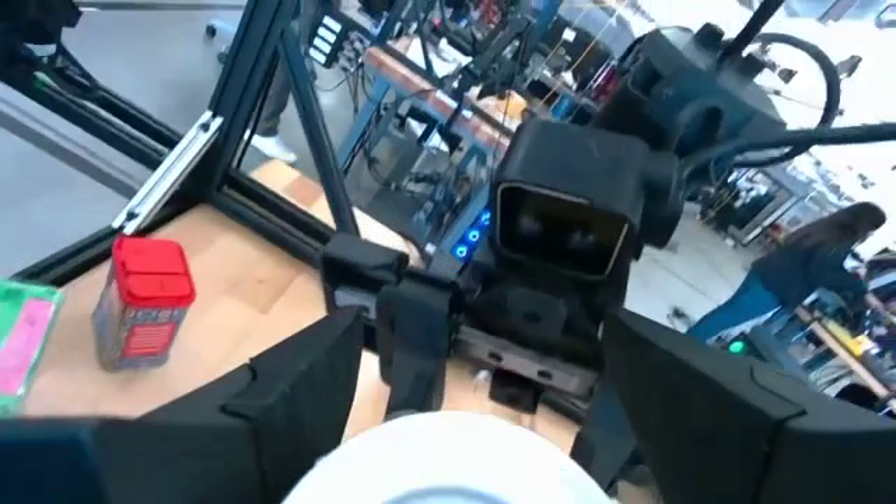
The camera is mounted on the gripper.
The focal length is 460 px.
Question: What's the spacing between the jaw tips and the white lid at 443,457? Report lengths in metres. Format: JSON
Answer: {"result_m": 0.050}

